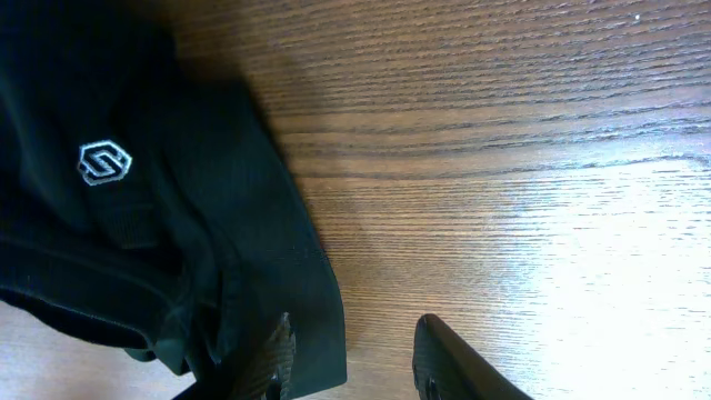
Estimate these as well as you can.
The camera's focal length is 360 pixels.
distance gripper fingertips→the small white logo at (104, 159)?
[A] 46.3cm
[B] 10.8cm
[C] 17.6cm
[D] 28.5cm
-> B
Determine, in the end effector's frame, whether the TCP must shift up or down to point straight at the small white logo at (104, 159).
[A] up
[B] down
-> A
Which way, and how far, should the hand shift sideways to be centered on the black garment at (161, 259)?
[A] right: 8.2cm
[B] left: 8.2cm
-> B
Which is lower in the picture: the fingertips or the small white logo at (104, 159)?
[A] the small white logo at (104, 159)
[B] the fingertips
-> B
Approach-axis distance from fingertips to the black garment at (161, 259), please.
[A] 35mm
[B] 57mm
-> B
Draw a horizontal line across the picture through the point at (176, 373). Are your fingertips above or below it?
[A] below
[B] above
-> B
